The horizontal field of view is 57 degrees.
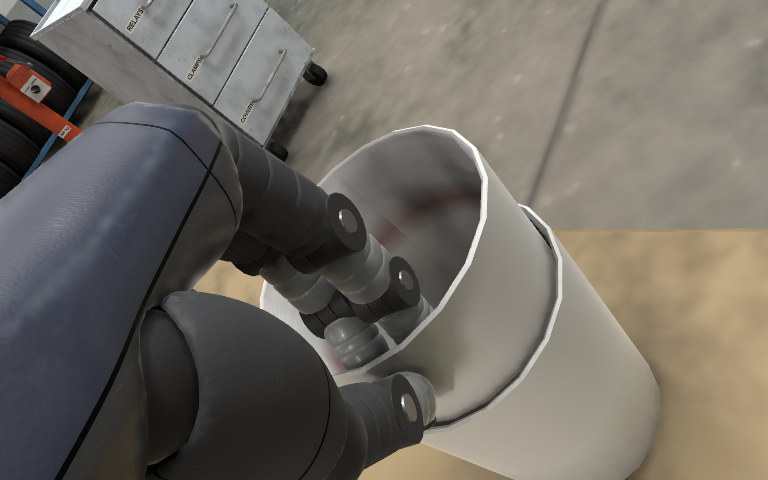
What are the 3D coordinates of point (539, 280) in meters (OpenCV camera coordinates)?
(0.046, 0.012, 0.211)

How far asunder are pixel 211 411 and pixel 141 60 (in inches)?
85.56

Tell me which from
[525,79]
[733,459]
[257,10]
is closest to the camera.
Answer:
[733,459]

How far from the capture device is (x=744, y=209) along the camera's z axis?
1253mm

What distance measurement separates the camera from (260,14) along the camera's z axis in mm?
2323

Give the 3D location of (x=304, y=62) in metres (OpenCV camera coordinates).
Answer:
(-0.274, -0.613, 2.448)

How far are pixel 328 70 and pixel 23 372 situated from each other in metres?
2.610

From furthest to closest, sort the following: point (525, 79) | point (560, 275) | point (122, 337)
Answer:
point (525, 79)
point (560, 275)
point (122, 337)

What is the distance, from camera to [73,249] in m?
0.092

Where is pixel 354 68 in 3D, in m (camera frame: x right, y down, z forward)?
(-0.103, -0.599, 2.478)

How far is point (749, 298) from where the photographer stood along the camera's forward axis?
0.281 meters

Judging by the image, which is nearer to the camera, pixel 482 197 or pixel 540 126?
pixel 482 197

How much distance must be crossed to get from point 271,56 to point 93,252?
2.365 m

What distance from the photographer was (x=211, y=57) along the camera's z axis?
2.199 meters

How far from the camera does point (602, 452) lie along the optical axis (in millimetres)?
255

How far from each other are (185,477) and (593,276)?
10.46 inches

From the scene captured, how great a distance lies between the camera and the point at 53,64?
4.240 m

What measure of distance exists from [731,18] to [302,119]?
1455 millimetres

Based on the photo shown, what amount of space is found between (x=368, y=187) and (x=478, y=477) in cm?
14.8

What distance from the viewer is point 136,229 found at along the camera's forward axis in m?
0.102

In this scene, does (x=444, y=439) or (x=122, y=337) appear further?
(x=444, y=439)

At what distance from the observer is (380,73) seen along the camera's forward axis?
234.2 cm

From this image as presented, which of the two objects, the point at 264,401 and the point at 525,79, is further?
the point at 525,79
